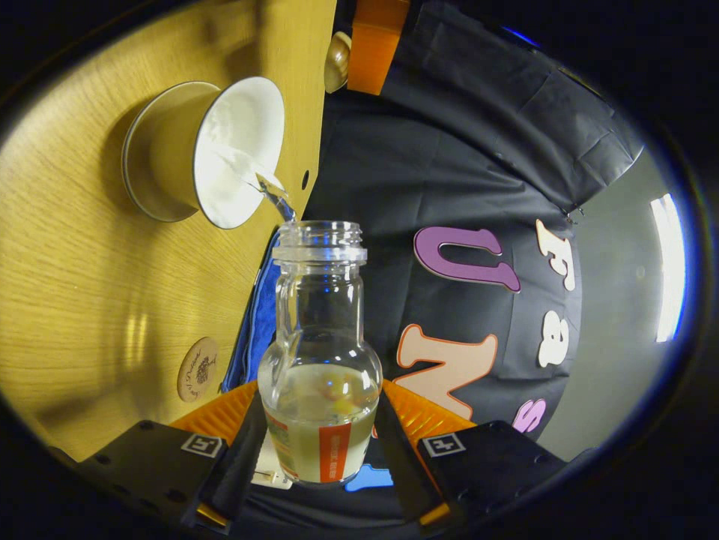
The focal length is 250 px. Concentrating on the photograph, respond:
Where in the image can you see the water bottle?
[320, 360]

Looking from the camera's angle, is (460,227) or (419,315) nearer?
(419,315)

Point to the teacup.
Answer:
(204, 154)

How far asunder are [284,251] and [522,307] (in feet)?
2.889

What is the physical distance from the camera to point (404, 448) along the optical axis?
0.229 feet

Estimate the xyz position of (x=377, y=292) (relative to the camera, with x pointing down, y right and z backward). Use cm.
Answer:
(6.5, 4.8, -61.9)

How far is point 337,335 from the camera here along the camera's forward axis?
0.323 ft

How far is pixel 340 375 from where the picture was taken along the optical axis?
0.093 meters

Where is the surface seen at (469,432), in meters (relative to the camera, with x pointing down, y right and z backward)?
(0.074, 0.049, -0.070)

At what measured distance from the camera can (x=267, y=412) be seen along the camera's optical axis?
0.091 metres

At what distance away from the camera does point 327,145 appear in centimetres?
77.4

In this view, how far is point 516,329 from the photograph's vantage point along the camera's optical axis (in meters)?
0.662

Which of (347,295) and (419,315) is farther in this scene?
(419,315)

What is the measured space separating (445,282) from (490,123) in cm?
87.4

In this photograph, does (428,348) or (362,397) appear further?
(428,348)

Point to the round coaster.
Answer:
(197, 369)

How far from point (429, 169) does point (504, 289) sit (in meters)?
0.565

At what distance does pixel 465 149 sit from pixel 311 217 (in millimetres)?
776

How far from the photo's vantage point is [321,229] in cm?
9.5

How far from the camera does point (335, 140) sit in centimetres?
78.5
